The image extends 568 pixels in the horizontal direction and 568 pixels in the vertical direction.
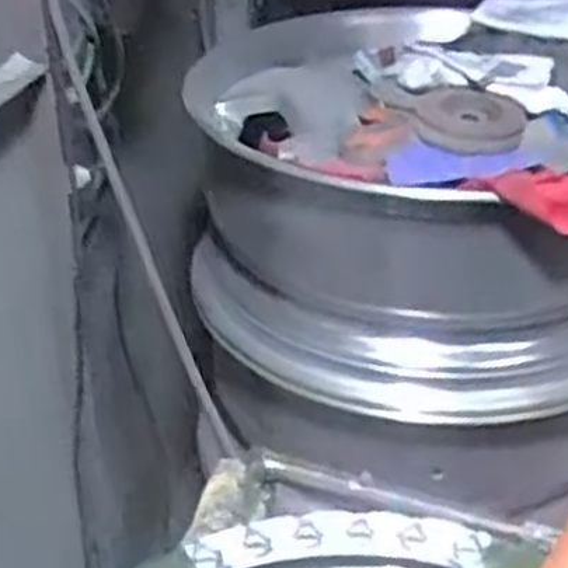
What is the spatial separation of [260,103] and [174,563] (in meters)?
0.530

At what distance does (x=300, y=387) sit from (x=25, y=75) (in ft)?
1.221

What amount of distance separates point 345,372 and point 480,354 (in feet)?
0.383

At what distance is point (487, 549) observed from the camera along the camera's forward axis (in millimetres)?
589

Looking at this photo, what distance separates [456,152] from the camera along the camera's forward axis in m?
0.806

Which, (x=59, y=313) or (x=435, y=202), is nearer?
(x=435, y=202)

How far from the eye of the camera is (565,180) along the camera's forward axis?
0.760 m

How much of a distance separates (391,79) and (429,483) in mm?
368

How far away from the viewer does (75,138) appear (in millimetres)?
850

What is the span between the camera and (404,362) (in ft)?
2.790

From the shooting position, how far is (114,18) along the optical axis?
2.862 ft

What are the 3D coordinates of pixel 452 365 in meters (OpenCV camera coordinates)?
(0.140, 0.067, 0.839)

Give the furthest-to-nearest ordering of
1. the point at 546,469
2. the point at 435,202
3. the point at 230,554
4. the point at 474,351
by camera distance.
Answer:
the point at 546,469 > the point at 474,351 > the point at 435,202 > the point at 230,554

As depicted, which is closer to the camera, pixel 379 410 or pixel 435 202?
pixel 435 202

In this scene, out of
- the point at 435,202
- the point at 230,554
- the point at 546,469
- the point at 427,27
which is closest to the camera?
the point at 230,554

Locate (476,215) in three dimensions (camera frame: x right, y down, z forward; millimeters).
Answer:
(147, -53, 762)

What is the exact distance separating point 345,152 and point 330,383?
0.685ft

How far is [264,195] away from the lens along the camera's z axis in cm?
82.0

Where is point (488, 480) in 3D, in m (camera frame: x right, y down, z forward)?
(0.185, 0.177, 0.923)

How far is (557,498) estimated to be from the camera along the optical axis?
959mm

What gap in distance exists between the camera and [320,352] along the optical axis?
87.9 cm

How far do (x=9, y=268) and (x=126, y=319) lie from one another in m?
0.358
